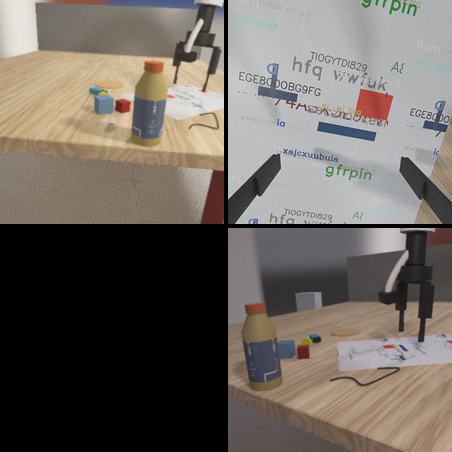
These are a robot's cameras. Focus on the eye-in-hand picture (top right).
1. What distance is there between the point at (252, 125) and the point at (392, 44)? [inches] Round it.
6
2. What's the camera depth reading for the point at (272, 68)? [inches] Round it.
4
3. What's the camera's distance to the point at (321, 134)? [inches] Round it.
4
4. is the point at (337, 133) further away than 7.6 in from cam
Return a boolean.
False
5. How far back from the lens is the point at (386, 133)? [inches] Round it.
4
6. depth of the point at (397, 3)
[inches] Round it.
4
